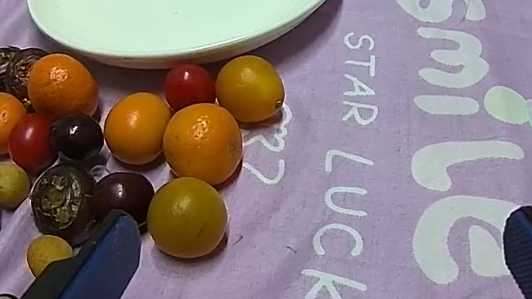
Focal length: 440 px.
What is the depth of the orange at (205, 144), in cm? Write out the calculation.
Real span ≈ 3.8 cm
Endpoints: (163, 144), (242, 144)
Apparent span = 242 − 163 = 79 px
Depth = focal length × real span / apparent span = 440 × 3.8 / 79 = 21.2 cm
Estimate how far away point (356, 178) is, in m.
0.22
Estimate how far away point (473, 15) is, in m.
0.33
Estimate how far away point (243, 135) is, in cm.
23.8
